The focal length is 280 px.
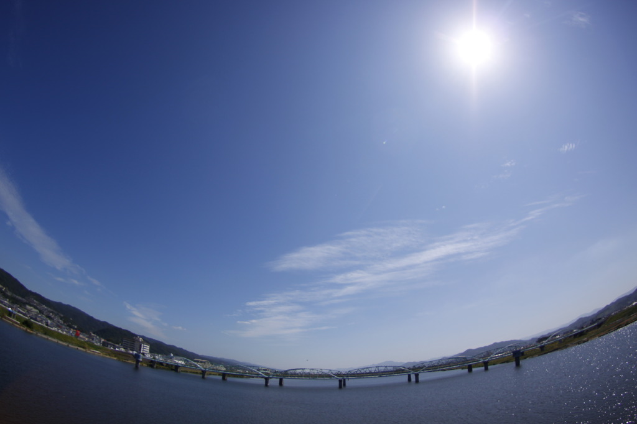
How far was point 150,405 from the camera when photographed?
127 ft

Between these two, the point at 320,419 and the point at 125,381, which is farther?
the point at 125,381

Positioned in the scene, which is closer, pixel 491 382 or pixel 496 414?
pixel 496 414

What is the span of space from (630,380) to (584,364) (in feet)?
87.6

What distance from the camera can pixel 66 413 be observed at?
2662 cm

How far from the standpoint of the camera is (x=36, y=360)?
2058 inches

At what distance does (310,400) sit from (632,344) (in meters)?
70.5

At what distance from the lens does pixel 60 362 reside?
6031 centimetres

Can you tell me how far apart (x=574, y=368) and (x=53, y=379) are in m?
88.1

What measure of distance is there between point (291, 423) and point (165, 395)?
1132 inches

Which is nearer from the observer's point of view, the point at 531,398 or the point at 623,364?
the point at 531,398

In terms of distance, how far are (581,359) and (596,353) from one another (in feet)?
14.3

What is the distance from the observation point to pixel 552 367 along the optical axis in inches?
2434

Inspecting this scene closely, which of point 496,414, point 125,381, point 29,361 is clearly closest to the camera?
point 496,414

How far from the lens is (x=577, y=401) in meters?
29.7

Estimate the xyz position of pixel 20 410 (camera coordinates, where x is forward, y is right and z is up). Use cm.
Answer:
(2470, -2633, -1755)

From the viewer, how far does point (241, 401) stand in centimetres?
5884

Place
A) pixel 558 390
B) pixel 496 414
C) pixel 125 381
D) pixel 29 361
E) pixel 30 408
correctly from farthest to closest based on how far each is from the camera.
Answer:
1. pixel 125 381
2. pixel 29 361
3. pixel 558 390
4. pixel 496 414
5. pixel 30 408

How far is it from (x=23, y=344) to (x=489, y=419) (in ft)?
315

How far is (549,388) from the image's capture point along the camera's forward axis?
40.6 m

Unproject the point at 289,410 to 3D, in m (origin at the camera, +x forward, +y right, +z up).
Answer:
(48.88, -5.05, -34.61)

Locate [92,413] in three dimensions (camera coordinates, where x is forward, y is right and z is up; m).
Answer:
(28.34, -22.84, -20.45)

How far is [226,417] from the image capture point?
38188 millimetres
